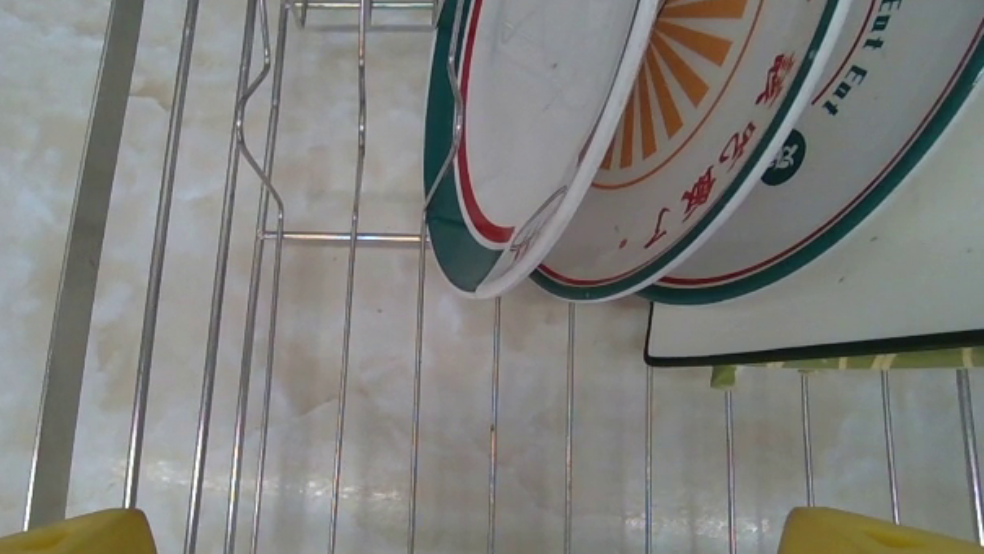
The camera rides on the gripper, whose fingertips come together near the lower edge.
From the hand's current position, the white square plate seen at [854, 300] is to the right.
Projected onto the approach axis, the distance from the fingertips to the white square plate seen at [854, 300] comes to 8.9 centimetres.
